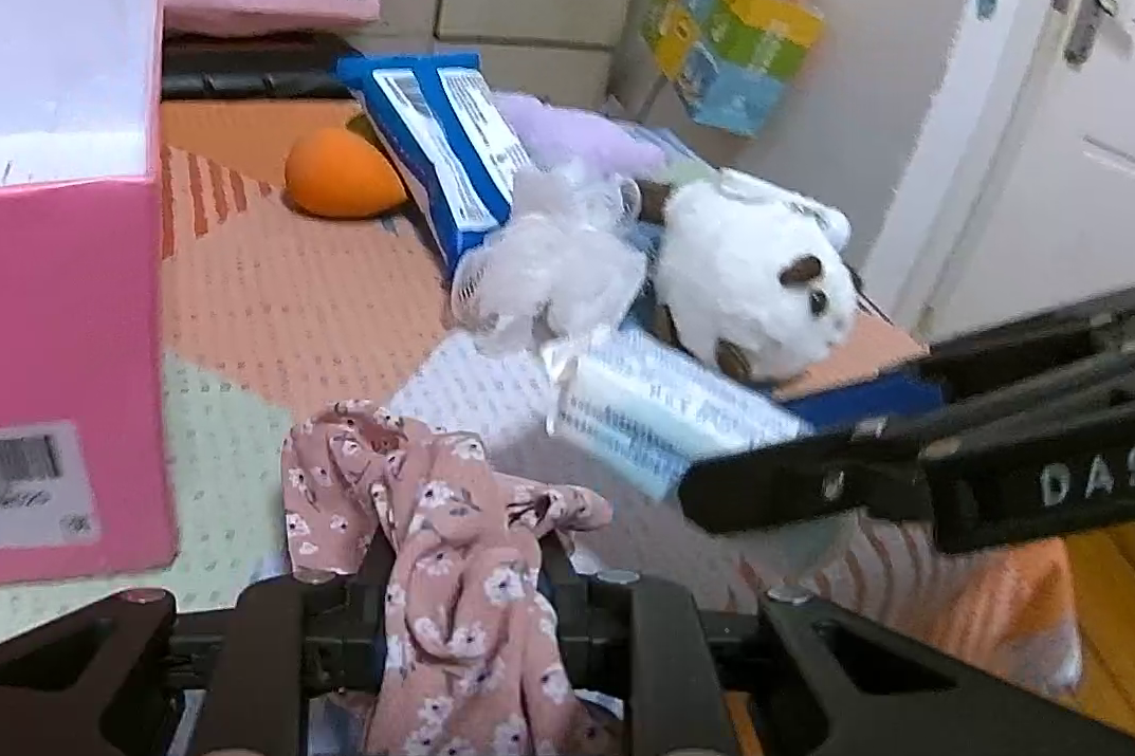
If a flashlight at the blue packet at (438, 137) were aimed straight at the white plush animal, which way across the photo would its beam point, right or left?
right

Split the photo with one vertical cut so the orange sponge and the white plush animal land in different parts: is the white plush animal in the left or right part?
right

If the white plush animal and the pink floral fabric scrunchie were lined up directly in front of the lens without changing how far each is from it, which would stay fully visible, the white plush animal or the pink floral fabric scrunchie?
the pink floral fabric scrunchie

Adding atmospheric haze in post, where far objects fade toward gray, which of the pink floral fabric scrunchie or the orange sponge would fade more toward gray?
the orange sponge

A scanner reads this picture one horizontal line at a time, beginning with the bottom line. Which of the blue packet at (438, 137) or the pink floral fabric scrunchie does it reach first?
the pink floral fabric scrunchie

